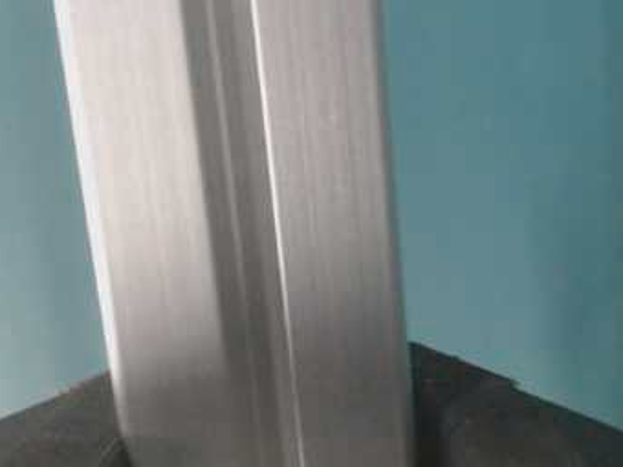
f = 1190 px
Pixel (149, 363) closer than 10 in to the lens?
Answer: Yep
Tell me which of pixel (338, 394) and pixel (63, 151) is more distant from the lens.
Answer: Pixel (63, 151)
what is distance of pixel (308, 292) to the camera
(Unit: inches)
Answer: 4 in
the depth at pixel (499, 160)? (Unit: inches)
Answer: 20 in
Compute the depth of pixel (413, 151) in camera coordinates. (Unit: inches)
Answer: 20 in
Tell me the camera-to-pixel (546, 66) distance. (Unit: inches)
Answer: 20 in
